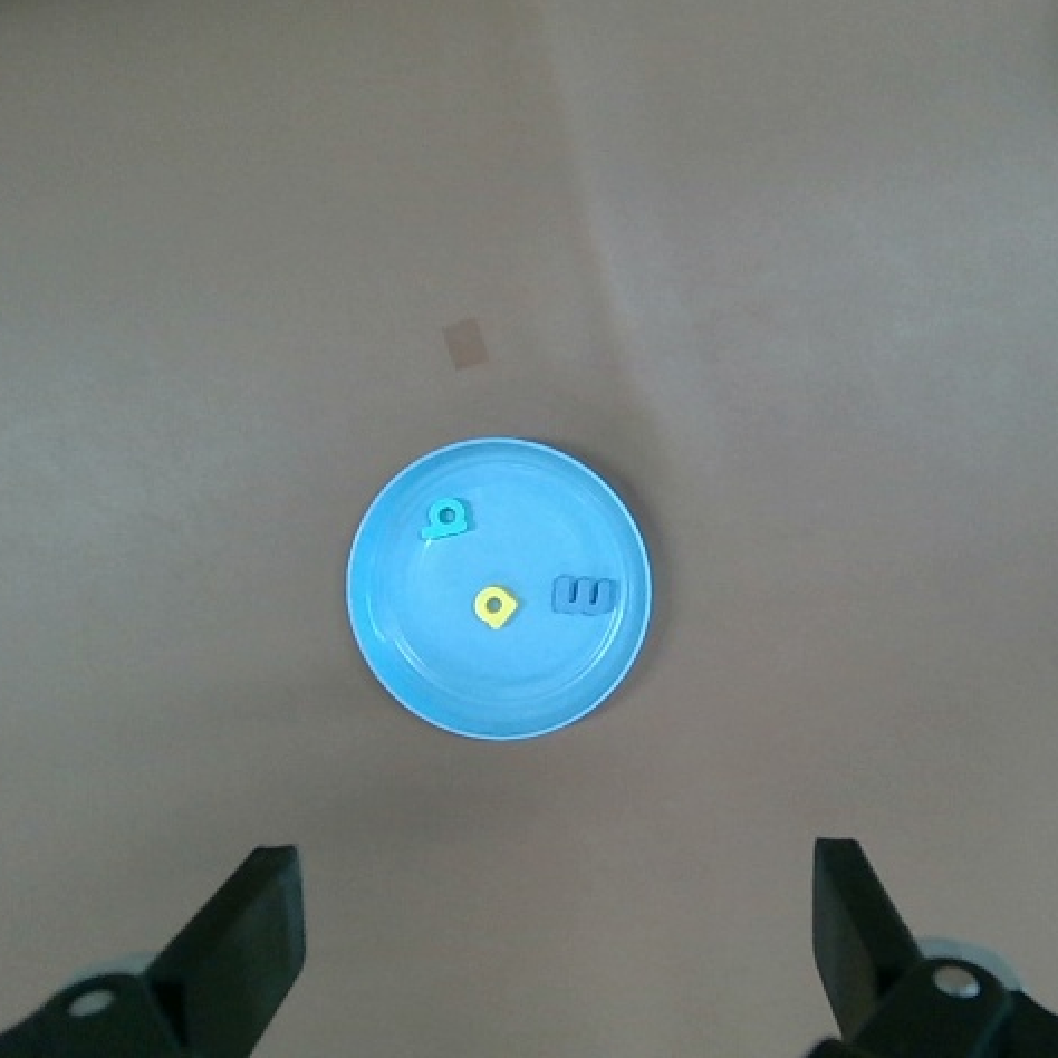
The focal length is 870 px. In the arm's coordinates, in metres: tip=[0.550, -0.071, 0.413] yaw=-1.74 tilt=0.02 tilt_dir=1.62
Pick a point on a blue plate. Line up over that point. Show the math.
Blue plate: at (565, 668)
Going straight down, the gripper lands at: (616, 567)
Error right in the image ≈ -0.036 m
Error up in the image ≈ -0.068 m
Image right, in the arm's axes = (cos(yaw), sin(yaw)) = (cos(-1.74), sin(-1.74)) = (-0.168, -0.986)
Image up, in the arm's axes = (-sin(yaw), cos(yaw)) = (0.986, -0.168)
Move = error right × image right + error up × image up = -0.036 × (-0.168, -0.986) + (-0.068) × (0.986, -0.168) = (-0.061, 0.047) m
Goal = tip + move = (0.550, -0.071) + (-0.061, 0.047) = (0.489, -0.024) m
Length of the move = √((-0.061)² + 0.047²) = 0.077 m
Lined up already (within 0.02 m)? 0.077 ≥ 0.02, so no
